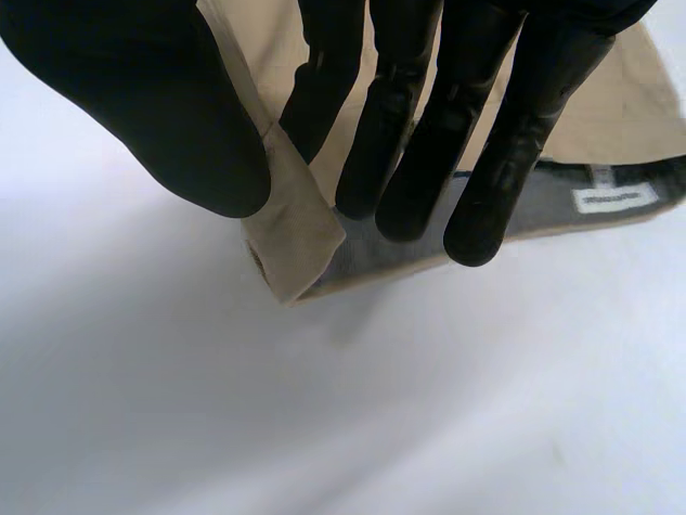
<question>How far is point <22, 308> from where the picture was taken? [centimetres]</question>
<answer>26.5 cm</answer>
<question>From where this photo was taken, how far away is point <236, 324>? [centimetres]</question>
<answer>27.6 cm</answer>
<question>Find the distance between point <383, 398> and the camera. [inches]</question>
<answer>11.1 in</answer>
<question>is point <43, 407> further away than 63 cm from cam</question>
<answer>no</answer>
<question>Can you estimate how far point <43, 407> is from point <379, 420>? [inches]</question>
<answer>8.2 in</answer>
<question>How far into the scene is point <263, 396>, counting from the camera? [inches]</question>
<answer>10.7 in</answer>
